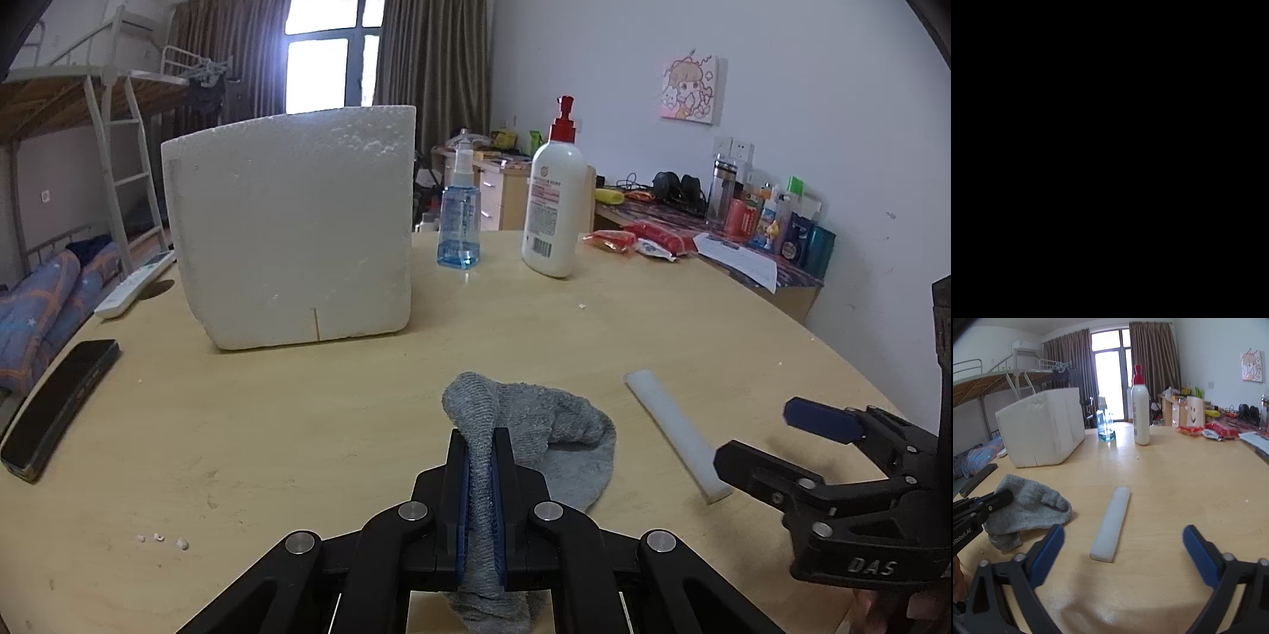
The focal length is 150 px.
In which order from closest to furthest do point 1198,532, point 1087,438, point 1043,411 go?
1. point 1198,532
2. point 1043,411
3. point 1087,438

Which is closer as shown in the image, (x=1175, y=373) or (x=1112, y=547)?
(x=1112, y=547)

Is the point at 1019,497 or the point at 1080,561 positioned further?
the point at 1019,497

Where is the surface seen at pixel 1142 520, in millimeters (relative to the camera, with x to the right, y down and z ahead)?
(36, 52, 164)

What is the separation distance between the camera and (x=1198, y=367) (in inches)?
62.09

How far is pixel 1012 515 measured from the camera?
14.9 cm

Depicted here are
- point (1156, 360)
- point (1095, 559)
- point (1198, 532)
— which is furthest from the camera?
point (1156, 360)

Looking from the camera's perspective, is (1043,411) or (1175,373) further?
(1175,373)

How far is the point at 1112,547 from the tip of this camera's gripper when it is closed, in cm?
2.9

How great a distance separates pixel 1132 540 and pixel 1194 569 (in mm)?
70

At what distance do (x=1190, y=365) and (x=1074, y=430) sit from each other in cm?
286.1

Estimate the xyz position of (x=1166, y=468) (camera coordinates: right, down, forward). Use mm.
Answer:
(98, -13, 251)

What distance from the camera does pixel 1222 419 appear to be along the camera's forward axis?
623 mm

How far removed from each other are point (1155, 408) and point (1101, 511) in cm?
294.1

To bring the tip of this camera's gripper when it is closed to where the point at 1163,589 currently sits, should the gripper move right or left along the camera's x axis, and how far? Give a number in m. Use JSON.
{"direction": "right", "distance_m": 0.031}

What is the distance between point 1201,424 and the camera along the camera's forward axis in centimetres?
71.5

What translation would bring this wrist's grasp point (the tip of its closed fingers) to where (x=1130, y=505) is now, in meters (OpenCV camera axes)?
(0.013, -0.005, 0.061)

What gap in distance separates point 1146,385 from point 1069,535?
3563 mm

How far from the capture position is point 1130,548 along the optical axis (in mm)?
135

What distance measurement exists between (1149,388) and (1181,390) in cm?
94.0

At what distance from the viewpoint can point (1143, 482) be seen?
226mm

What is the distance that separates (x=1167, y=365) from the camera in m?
2.521

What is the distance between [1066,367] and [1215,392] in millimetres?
2592

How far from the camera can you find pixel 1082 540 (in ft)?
0.492

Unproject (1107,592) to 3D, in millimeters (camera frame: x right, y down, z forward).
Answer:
(-6, 99, 99)

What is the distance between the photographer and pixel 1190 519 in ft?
0.501

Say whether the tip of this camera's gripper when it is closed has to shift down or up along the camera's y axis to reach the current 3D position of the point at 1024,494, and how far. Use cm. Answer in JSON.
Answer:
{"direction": "up", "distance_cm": 2.2}
